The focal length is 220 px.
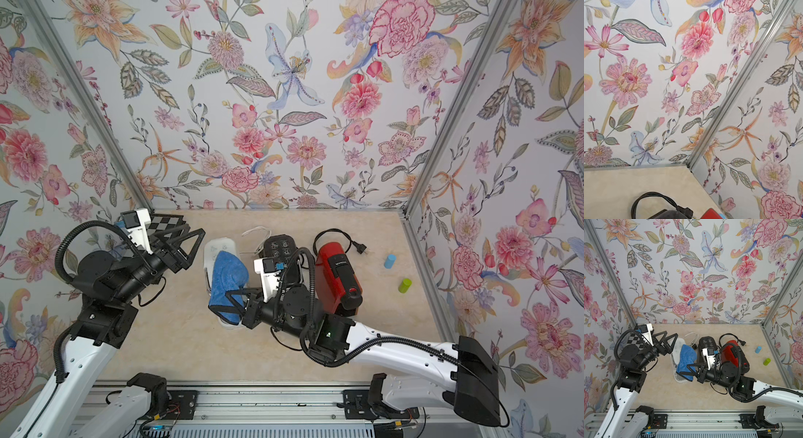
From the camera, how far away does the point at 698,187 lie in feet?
2.990

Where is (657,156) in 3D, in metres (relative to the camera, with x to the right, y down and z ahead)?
(-0.146, 0.183, 0.912)

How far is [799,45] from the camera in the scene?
0.838 m

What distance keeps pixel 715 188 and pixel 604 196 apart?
0.512 meters

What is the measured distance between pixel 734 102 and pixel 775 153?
27.3 cm

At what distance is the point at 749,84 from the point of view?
0.950 meters

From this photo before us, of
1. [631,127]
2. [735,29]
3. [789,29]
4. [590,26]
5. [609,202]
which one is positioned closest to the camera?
[590,26]

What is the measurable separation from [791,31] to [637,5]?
612 millimetres

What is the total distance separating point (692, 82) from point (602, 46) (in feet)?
1.130

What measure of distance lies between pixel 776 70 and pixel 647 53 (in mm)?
528

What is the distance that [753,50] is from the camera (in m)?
0.929

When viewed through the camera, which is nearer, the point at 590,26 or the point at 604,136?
the point at 590,26

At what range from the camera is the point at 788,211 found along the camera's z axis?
77.8 centimetres

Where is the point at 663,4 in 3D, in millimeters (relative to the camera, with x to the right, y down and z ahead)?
(-78, -256, 584)

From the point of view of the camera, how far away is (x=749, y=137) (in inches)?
35.98

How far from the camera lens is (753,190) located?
2.853 ft

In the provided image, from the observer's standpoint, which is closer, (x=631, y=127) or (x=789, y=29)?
(x=631, y=127)

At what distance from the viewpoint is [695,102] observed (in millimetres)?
875

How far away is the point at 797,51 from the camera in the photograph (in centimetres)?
83.9

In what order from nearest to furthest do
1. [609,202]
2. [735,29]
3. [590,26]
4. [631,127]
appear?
[590,26] → [609,202] → [631,127] → [735,29]

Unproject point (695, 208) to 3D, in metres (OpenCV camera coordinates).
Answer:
(0.008, 0.336, 0.788)

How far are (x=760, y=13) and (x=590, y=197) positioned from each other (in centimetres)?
80.8

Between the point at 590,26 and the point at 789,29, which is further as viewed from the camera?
the point at 789,29
